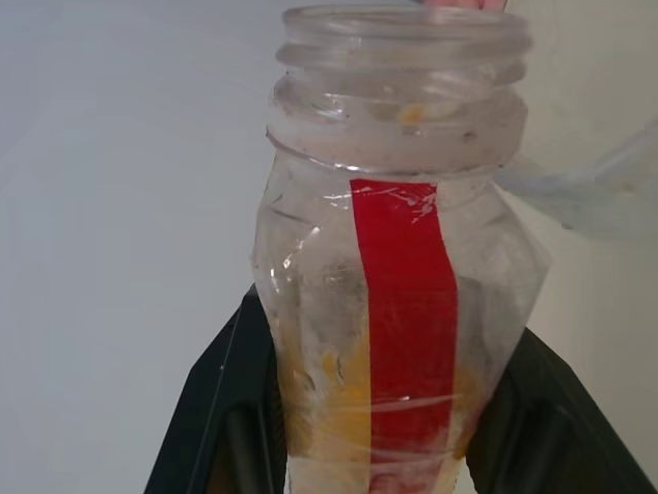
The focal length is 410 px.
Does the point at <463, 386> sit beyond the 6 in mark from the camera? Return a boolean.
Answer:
false
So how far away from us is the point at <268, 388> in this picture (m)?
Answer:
0.063 m
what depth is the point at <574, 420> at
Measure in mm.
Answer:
61 mm
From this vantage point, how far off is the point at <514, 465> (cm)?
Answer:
6.4 cm
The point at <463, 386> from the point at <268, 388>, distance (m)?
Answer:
0.030 m
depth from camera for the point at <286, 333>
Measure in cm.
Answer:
6.3 cm
